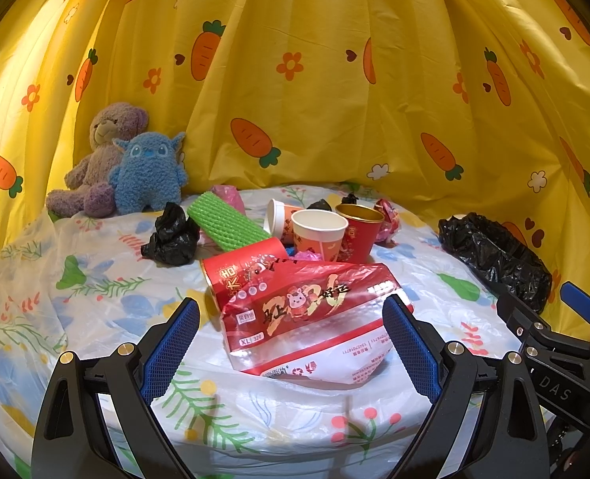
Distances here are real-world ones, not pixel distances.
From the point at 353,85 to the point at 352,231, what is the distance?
1.268 feet

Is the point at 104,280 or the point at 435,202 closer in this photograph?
the point at 104,280

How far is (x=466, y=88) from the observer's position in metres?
0.425

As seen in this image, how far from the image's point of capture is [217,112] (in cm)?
46.8

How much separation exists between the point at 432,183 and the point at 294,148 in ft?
1.477

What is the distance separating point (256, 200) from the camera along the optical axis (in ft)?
1.876

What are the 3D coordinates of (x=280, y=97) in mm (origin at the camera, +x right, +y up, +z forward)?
(-36, 368, 549)

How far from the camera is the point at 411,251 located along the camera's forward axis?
417mm

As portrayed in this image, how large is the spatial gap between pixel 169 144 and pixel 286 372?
0.556m

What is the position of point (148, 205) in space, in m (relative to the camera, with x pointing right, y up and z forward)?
(-0.347, 0.080, 0.490)

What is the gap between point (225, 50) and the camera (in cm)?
39.9

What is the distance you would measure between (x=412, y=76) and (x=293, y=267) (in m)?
0.657

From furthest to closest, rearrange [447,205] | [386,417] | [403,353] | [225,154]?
[447,205] → [225,154] → [386,417] → [403,353]

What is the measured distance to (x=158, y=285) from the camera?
0.876 feet

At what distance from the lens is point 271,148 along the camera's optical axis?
0.621 metres

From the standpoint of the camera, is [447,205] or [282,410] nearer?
[282,410]

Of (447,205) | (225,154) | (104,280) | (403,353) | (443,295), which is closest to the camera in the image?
(403,353)

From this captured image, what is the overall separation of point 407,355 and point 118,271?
0.358 metres

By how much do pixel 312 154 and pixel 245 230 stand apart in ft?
1.174

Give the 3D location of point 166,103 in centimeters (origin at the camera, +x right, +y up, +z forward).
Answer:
(-33.0, 34.9, 48.2)

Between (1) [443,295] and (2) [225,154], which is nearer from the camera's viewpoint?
(1) [443,295]

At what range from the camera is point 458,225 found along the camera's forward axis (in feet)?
1.433

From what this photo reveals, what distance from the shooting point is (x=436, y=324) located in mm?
244
